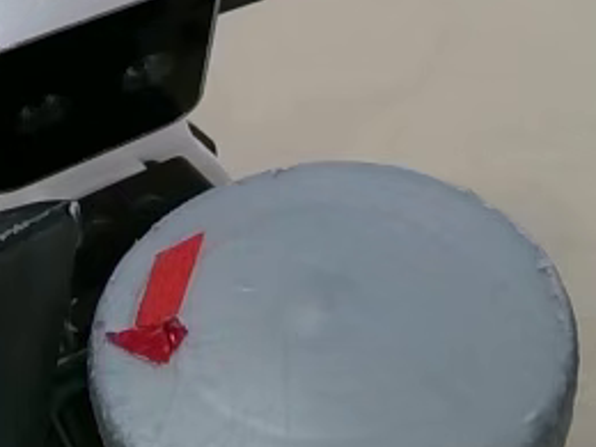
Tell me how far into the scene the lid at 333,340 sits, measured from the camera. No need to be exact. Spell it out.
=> Nine centimetres
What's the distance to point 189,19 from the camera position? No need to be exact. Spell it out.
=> Fourteen centimetres
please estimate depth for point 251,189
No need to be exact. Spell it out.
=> Eleven centimetres
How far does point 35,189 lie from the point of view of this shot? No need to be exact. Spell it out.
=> Sixteen centimetres
